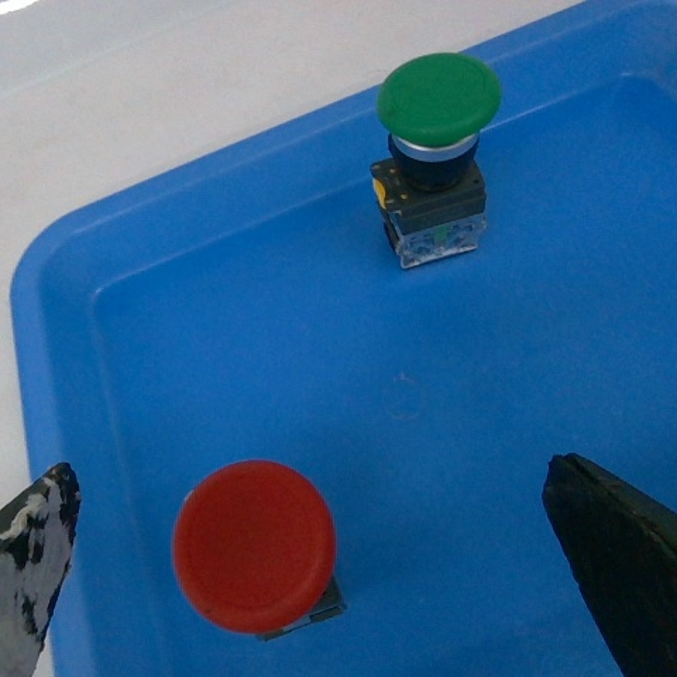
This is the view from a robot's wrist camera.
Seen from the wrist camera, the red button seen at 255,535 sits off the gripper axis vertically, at 3.0 cm down.
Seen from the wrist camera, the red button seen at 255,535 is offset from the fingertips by 1.1 cm left.
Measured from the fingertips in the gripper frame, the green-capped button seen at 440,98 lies 4.7 cm right, 5.0 cm up and 11.9 cm forward.
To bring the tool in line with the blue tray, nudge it left.
